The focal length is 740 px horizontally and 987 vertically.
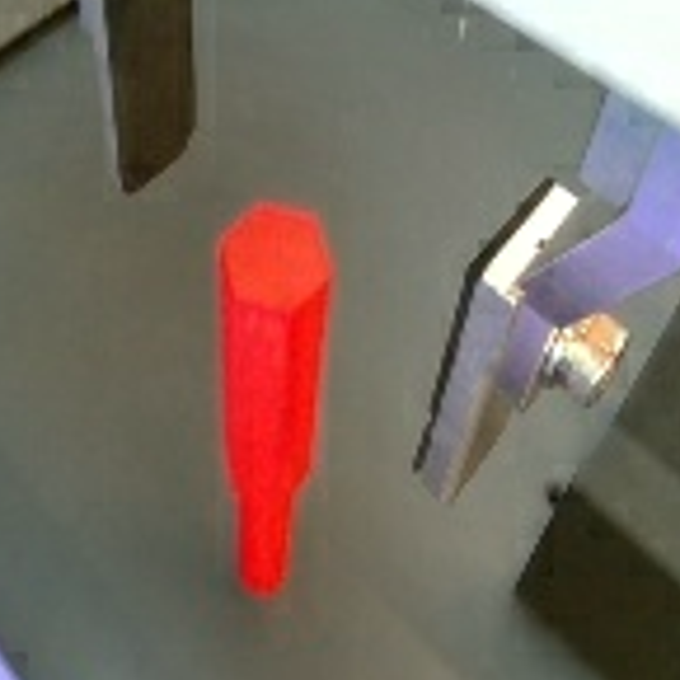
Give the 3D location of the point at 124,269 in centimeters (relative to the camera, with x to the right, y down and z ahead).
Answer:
(-8.1, -2.0, 27.1)

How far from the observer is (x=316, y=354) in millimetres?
153

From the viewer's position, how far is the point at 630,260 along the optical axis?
0.336ft

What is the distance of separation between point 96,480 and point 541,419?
0.15m

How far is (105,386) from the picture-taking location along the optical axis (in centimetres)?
24.4

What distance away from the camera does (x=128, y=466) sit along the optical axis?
23.0 centimetres

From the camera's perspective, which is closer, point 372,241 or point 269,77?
point 372,241

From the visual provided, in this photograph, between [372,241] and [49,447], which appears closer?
[49,447]

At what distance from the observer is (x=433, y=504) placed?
236 mm

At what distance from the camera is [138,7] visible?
12.7 cm

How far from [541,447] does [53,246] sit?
0.18 m

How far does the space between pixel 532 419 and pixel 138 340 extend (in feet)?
0.45

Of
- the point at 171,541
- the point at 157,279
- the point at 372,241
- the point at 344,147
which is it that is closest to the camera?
the point at 171,541

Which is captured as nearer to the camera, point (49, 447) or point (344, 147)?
point (49, 447)

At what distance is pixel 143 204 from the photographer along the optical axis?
288mm

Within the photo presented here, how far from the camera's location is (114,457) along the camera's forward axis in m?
0.23

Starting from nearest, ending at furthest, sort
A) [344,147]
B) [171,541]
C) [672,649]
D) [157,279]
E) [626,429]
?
[672,649]
[171,541]
[626,429]
[157,279]
[344,147]

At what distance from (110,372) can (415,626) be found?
119mm

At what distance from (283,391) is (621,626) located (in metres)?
0.11

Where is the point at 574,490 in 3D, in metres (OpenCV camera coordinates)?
(0.057, 0.028, 0.188)

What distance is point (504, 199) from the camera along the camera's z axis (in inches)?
12.16

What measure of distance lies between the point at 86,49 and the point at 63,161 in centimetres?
5.8

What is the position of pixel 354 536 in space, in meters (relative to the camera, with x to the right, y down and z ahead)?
(0.004, 0.046, 0.227)
